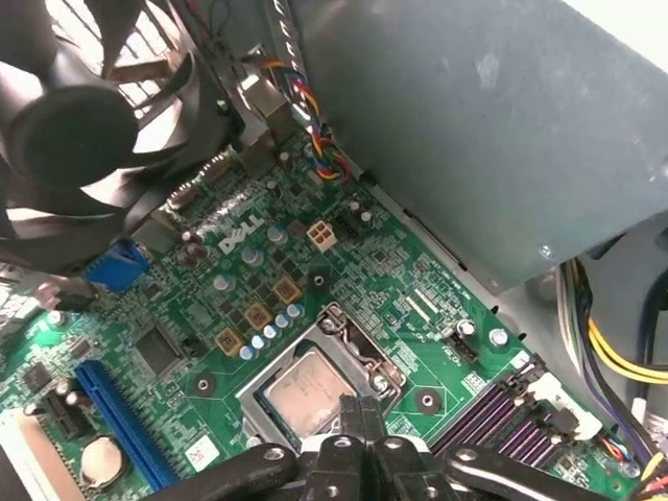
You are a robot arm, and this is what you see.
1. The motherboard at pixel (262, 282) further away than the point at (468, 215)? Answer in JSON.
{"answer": true}
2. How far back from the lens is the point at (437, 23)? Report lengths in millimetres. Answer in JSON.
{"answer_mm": 99}
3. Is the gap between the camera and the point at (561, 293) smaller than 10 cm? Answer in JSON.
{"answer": false}
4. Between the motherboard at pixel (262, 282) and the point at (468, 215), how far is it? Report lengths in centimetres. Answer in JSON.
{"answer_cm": 10.2}
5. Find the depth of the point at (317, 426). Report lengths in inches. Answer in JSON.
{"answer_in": 7.3}
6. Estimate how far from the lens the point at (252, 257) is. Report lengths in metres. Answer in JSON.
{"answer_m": 0.202}
